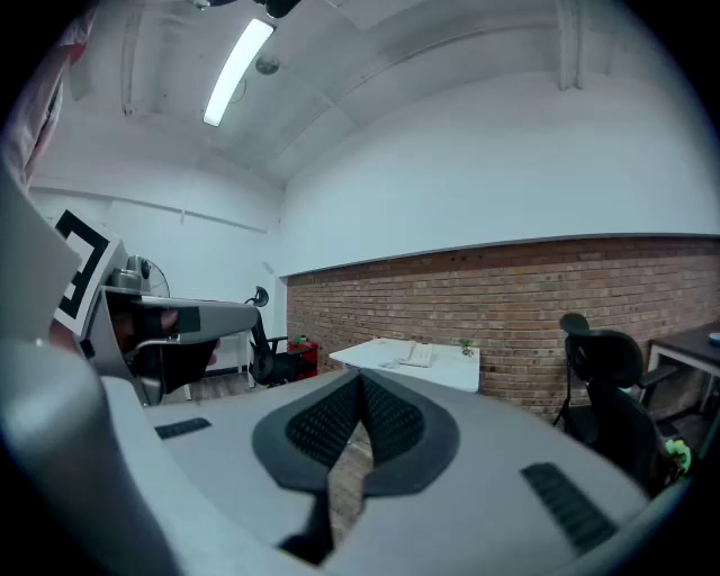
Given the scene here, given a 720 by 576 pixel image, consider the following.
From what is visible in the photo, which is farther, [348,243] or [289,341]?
[289,341]

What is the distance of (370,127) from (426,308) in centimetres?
202.9

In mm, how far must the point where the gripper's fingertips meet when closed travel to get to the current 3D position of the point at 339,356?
921

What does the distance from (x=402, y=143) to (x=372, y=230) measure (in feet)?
2.907

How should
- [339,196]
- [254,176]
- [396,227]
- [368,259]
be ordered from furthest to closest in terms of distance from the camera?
[254,176]
[339,196]
[368,259]
[396,227]

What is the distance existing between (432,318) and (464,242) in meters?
0.575

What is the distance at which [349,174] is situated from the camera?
5.386 feet

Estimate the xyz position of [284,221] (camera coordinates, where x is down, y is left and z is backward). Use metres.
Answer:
(-1.032, 1.199, -2.458)

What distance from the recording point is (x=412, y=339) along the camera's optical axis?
125.8 centimetres

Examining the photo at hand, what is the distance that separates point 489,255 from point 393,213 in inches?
30.83

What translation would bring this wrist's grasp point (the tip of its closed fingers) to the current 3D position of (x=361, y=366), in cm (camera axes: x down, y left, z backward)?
(34.8, -1.5, -69.9)

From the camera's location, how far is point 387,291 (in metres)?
1.432

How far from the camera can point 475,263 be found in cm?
102.4

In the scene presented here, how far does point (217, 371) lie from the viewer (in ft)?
5.668

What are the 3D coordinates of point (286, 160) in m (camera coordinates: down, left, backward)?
(-1.894, 1.106, -2.092)

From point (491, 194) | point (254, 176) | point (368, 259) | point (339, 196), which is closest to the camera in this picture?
point (491, 194)

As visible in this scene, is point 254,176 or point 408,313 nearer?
point 408,313

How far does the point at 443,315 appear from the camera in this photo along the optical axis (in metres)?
1.132

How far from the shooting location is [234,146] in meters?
1.656

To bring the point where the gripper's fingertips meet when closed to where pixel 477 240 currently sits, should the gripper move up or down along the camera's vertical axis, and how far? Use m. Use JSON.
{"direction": "up", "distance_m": 0.337}

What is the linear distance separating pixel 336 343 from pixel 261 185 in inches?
106.60

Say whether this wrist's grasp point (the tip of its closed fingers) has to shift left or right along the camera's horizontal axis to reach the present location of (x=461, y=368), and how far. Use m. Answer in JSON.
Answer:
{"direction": "right", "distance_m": 0.495}

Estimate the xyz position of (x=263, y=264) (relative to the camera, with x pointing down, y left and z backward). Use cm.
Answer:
(-32.1, 143.9, -233.8)

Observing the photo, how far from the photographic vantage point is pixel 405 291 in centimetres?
133.0

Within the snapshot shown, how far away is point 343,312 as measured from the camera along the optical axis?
172.0 centimetres

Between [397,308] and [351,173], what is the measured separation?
4.818ft

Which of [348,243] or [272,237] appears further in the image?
[272,237]
